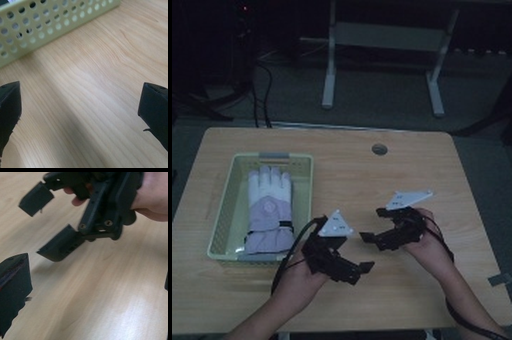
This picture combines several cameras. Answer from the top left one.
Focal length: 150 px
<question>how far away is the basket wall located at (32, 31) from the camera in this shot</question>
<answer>20.2 centimeters</answer>
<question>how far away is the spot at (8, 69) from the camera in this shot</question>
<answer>21.0 centimeters</answer>
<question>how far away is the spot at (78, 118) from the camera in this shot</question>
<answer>17.2 centimeters</answer>
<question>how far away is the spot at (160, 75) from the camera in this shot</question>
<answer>20.3 centimeters</answer>
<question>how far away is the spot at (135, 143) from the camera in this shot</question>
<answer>15.9 centimeters</answer>
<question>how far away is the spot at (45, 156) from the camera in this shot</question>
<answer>15.0 centimeters</answer>
